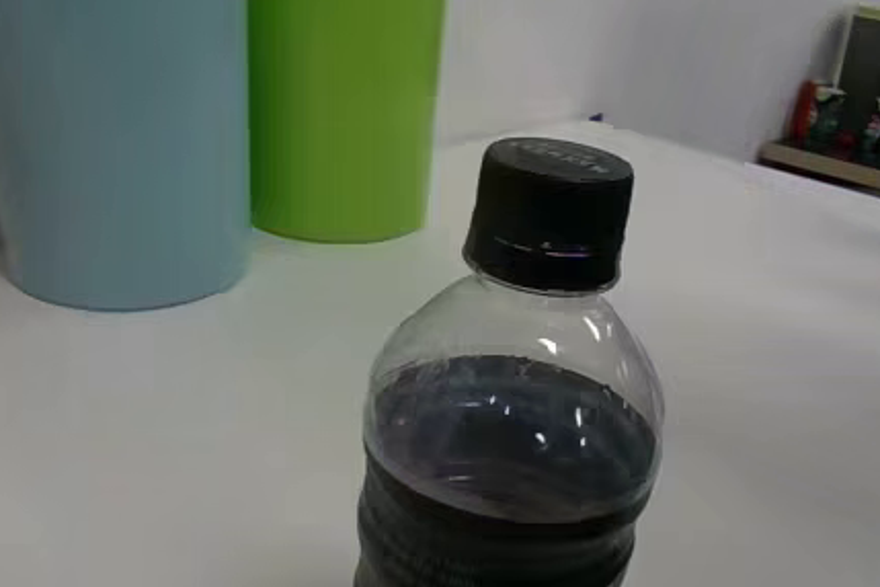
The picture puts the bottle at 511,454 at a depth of 16.1cm.
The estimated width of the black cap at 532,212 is 2.9cm.
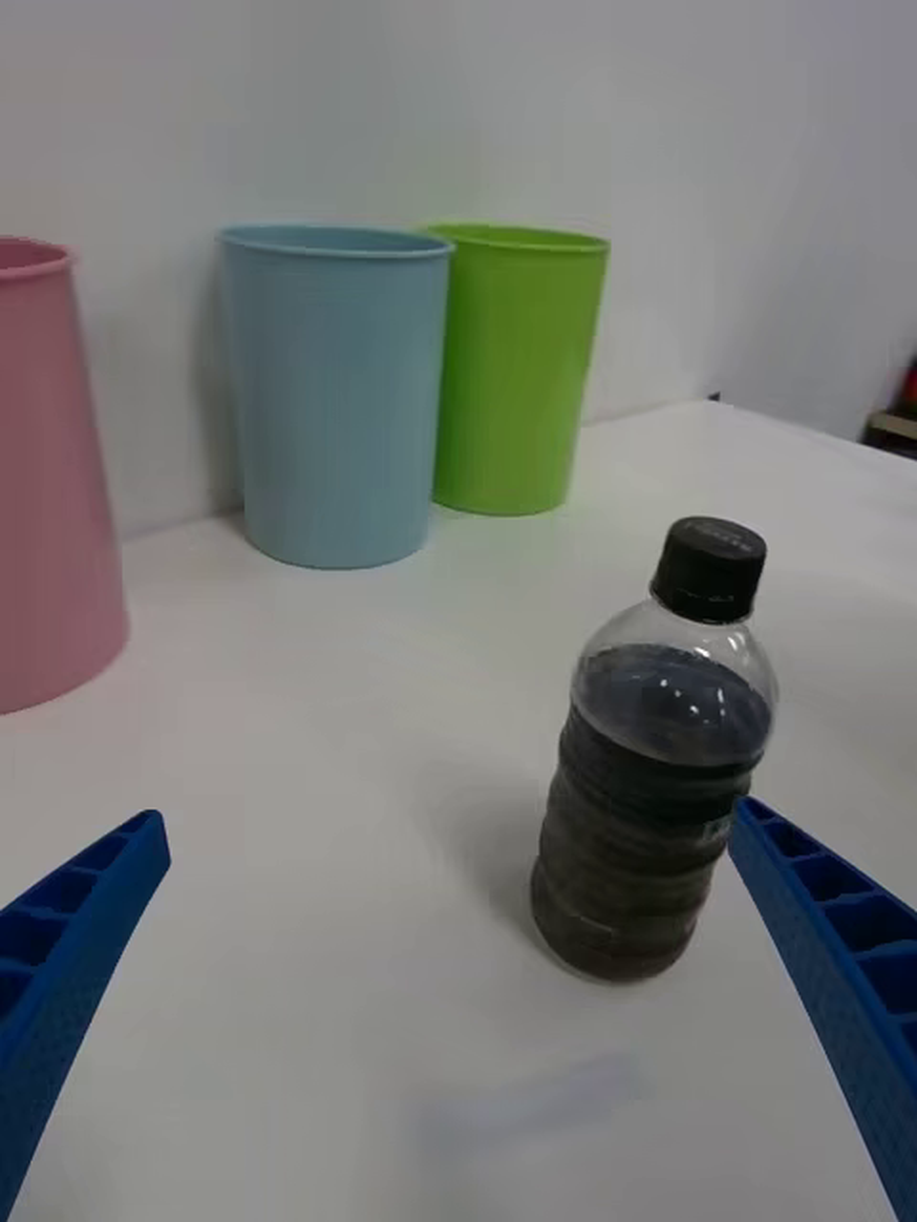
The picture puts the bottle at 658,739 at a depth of 23.6cm.
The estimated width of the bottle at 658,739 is 6.3cm.
